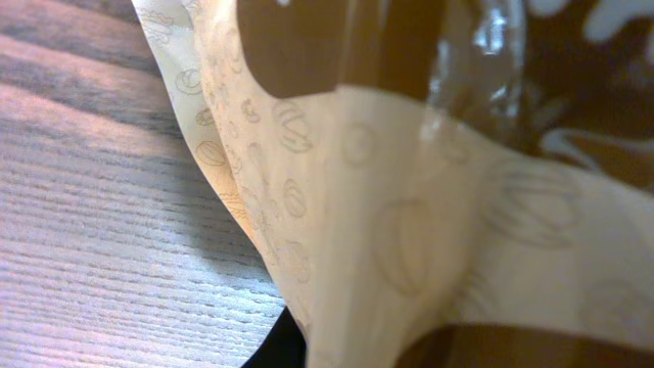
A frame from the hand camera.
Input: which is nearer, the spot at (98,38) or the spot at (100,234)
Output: the spot at (98,38)
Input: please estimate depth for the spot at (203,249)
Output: around 93 millimetres
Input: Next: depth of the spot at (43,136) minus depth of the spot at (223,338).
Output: around -27 millimetres
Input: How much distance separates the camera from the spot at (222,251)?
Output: around 93 millimetres
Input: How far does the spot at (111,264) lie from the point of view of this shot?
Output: around 96 millimetres
